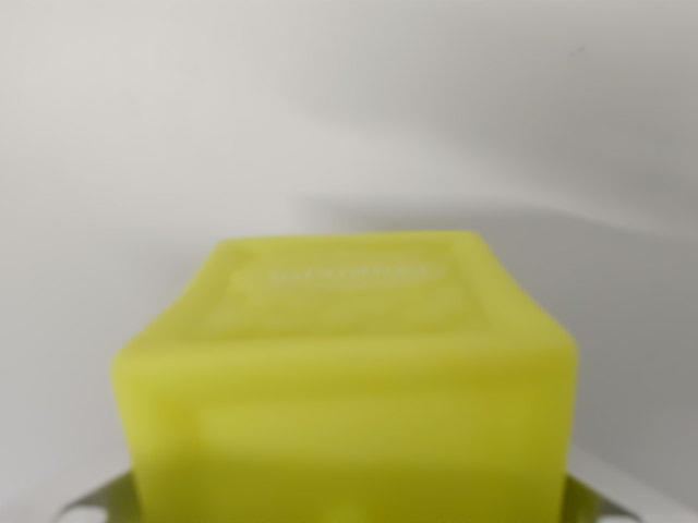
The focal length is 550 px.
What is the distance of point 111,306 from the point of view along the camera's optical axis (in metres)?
0.170

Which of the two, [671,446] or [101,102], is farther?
[671,446]

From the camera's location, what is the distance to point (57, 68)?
15.1 cm

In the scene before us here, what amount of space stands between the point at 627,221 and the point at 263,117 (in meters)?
0.107

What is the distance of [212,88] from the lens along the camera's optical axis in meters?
0.151

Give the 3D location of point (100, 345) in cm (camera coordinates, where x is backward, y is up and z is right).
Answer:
(-17.3, -2.6, -8.0)

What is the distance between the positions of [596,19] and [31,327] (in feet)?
0.606

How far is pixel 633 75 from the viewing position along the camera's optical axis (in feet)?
0.484

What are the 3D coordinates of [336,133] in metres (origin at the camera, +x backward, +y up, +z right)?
(-0.154, 0.036, -0.006)

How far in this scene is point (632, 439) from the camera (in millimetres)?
178

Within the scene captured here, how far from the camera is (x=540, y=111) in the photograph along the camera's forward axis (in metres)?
0.151

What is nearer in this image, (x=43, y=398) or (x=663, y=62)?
(x=663, y=62)

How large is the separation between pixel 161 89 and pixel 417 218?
0.079m

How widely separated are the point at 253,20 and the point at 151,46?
0.094ft

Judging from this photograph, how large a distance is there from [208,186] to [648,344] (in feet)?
0.456

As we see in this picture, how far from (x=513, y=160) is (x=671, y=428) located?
10.1 centimetres

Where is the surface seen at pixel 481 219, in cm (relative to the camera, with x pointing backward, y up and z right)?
(-15.9, 1.3, 3.6)

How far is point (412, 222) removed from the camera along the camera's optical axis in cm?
16.0

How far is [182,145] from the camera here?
6.13 inches

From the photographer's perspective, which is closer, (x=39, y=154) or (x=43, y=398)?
(x=39, y=154)

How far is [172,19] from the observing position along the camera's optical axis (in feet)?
0.482
